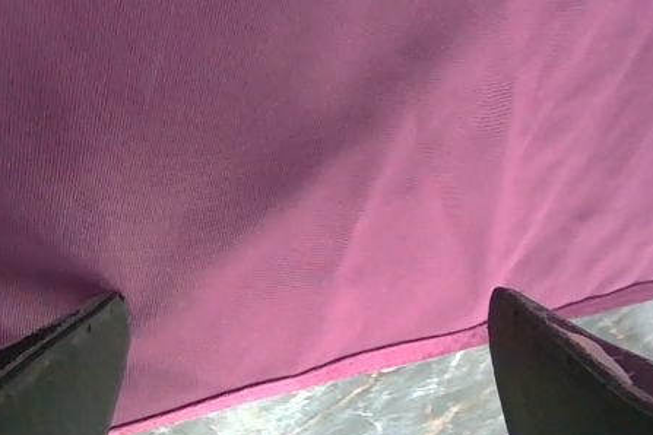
**In 3D, how far are the fingertips from the cloth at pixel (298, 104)? In metres, please.**
~0.046 m

